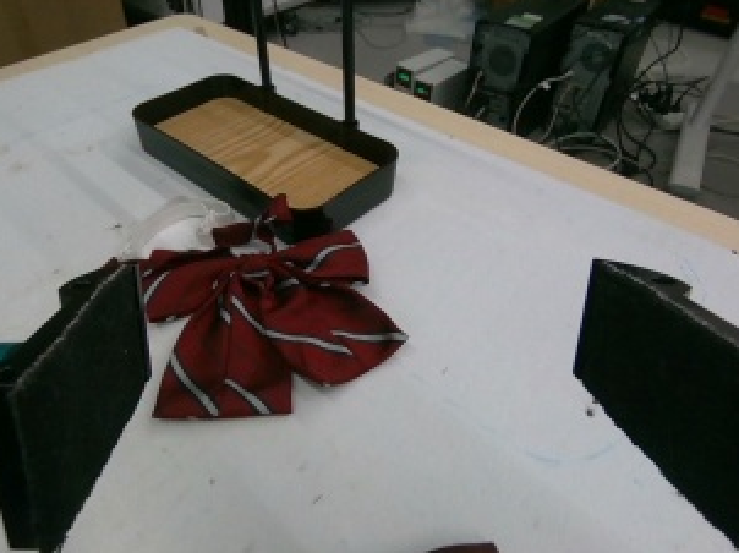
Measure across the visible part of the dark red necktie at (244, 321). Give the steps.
True size ≈ 11.0 cm
Endpoints: (171, 354), (366, 268)
Size in pixels = √((366 − 171)² + (354 − 268)²) = 213 px
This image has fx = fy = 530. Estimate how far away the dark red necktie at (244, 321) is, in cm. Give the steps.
Depth = focal length × true size ÷ size in pixels = 530 × 11.0 ÷ 213 = 27.4 cm
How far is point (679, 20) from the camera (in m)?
2.300
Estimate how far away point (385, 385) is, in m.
0.255
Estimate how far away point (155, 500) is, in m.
0.217
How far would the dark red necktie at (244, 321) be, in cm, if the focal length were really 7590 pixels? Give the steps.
Depth = focal length × true size ÷ size in pixels = 7590 × 11.0 ÷ 213 = 392.0 cm
